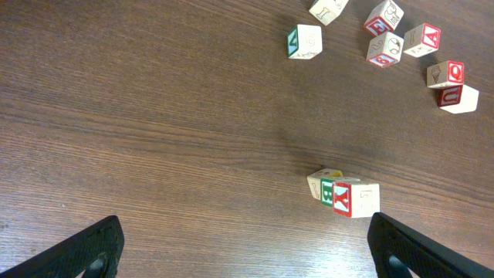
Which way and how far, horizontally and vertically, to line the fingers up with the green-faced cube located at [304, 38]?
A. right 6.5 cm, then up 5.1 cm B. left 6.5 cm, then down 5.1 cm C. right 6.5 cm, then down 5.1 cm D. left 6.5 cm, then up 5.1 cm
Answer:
A.
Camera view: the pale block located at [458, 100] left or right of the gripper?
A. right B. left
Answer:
A.
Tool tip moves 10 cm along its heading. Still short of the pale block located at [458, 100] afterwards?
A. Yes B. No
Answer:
A.
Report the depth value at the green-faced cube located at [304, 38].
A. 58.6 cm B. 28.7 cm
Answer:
B.
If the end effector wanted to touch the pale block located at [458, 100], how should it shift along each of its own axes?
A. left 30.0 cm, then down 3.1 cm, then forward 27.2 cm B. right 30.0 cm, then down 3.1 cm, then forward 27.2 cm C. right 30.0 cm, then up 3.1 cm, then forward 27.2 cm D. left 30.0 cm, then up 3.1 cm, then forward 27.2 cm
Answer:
B.
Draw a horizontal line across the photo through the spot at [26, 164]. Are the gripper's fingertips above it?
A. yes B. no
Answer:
B.
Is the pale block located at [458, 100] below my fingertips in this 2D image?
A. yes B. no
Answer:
B.
